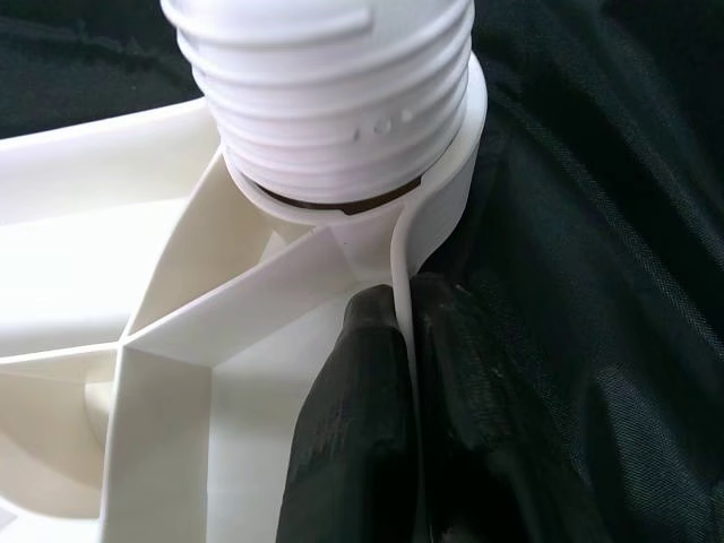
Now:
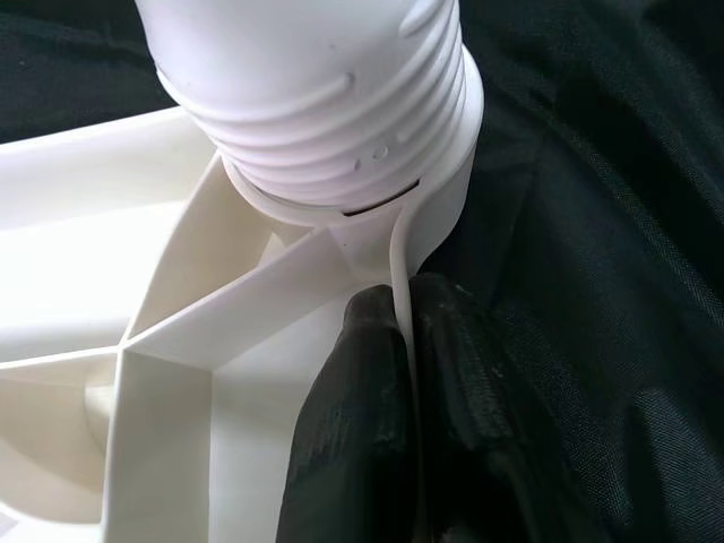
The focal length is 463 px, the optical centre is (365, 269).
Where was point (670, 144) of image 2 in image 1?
[628, 133]
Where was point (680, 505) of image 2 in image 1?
[637, 478]
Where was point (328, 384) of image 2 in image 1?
on the gripper
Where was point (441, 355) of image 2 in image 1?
on the gripper
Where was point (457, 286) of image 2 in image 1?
on the gripper
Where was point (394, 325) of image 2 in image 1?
on the gripper
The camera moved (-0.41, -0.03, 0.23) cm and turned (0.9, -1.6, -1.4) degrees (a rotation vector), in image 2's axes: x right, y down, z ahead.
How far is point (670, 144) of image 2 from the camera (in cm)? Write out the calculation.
Match in image 1: (628, 133)
Lens distortion: small
With the camera's turn undone = (628, 133) rotated by (-0.9, 1.6, 1.4) degrees = (647, 145)
Shift in x = 647 - 670 = -23 px
Pixels from centre = 647 - 365 = 282 px
Depth = (focal length · move right - pixels from centre · move ahead) / shift = (463 · (-0.41) - 282 · 0.23) / (-23) = (-189.83 - 64.86) / (-23) = -254.69 / (-23) = 11.1 cm
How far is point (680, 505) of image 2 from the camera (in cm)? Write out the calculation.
Match in image 1: (637, 478)
Lens distortion: small
With the camera's turn undone = (637, 478) rotated by (-0.9, 1.6, 1.4) degrees = (651, 497)
Shift in x = 651 - 680 = -29 px
Pixels from centre = 651 - 365 = 286 px
Depth = (focal length · move right - pixels from centre · move ahead) / shift = (463 · (-0.41) - 286 · 0.23) / (-29) = (-189.83 - 65.78) / (-29) = -255.61 / (-29) = 8.8 cm
